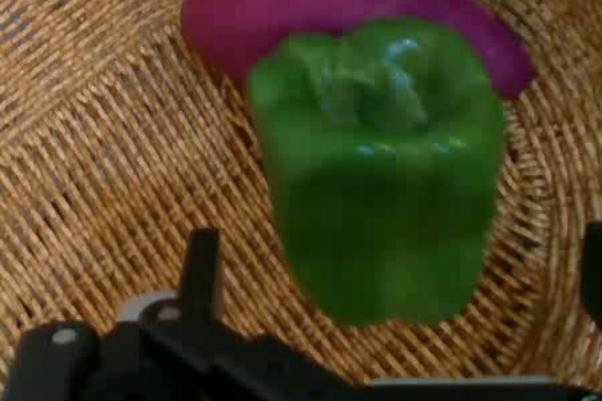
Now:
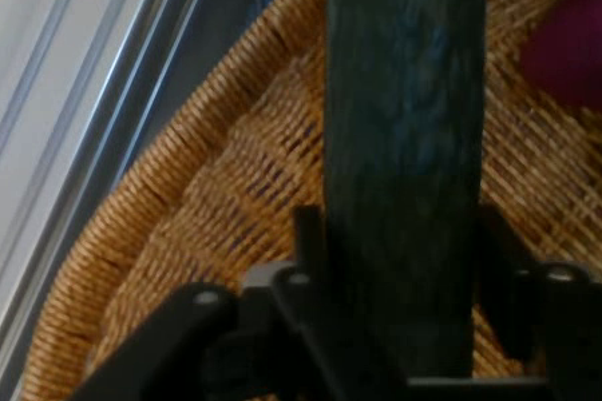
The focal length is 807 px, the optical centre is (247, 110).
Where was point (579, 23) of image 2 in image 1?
[223, 5]
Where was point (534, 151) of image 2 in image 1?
[184, 125]
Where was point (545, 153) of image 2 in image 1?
[193, 127]
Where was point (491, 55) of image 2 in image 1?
[168, 28]
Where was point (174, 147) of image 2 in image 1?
out of view
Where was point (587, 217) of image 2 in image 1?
[214, 193]
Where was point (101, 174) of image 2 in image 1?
out of view
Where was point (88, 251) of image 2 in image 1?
out of view
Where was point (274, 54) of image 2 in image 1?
out of view
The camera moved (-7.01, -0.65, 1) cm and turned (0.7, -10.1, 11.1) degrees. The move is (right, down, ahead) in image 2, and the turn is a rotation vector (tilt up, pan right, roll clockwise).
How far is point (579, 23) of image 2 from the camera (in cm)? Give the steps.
In image 1: (223, 5)
Lens distortion: small
Without the rotation = (223, 5) rotated by (-0.7, 10.1, -11.1) degrees = (346, 7)
Parallax in x = 346 − 579 = -233 px
Pixels from centre = 346 − 247 = 99 px
Depth = (focal length × move right − pixels from centre × move ahead) ÷ parallax = (807 × (-7.01) − 99 × 1) ÷ (-233) = (-5657.07 − 99) ÷ (-233) = -5756.07 ÷ (-233) = 24.7 cm
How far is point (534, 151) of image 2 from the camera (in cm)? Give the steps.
In image 1: (184, 125)
Lens distortion: small
Without the rotation = (184, 125) rotated by (-0.7, 10.1, -11.1) degrees = (331, 133)
Parallax in x = 331 − 534 = -203 px
Pixels from centre = 331 − 247 = 84 px
Depth = (focal length × move right − pixels from centre × move ahead) ÷ parallax = (807 × (-7.01) − 84 × 1) ÷ (-203) = (-5657.07 − 84) ÷ (-203) = -5741.07 ÷ (-203) = 28.3 cm
